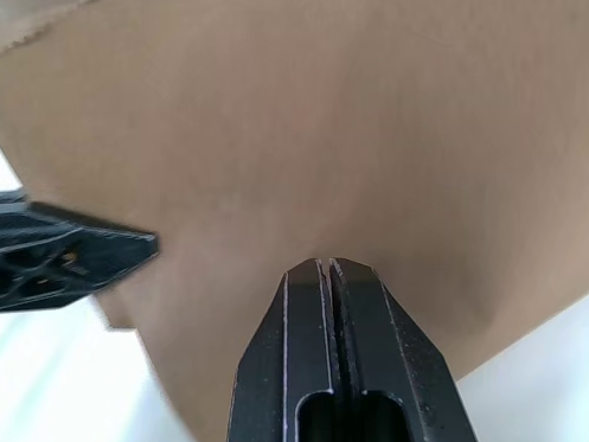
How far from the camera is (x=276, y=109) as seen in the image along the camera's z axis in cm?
8.8

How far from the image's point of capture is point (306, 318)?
72 mm

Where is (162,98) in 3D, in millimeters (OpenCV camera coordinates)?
(-24, -22, 87)

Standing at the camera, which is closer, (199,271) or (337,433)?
(337,433)

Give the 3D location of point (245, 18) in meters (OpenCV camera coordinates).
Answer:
(-0.008, -0.034, 0.079)

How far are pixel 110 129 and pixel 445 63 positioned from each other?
6.3 cm

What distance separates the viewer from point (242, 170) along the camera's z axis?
0.311ft

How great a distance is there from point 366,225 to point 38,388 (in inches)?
6.59

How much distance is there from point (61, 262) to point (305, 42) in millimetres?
71

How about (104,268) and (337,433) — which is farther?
(104,268)

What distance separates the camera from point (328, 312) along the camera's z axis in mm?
74

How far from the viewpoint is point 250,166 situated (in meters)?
0.09

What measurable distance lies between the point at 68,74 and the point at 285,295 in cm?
5.5

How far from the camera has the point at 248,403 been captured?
61mm

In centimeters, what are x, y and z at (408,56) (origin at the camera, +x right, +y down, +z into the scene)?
(2.0, -2.9, 8.2)

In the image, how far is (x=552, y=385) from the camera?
0.416ft

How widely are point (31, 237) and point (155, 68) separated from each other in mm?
46

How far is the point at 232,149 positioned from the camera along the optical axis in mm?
93

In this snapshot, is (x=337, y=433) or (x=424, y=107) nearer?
(x=337, y=433)

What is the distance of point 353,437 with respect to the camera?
0.204ft

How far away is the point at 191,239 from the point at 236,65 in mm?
40
